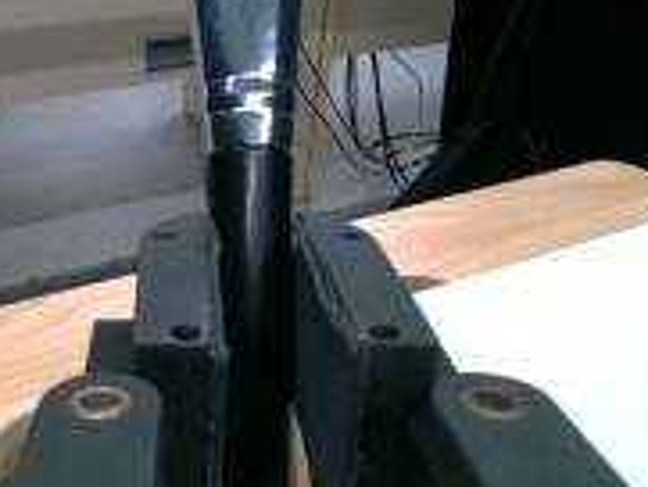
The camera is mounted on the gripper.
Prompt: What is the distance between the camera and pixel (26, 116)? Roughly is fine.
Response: Maybe 205 centimeters.

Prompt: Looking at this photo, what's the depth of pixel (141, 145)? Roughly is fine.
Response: Somewhere near 196 centimeters.

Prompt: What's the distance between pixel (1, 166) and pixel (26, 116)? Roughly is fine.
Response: Around 32 centimeters, point to point.

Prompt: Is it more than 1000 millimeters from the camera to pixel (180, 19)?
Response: yes

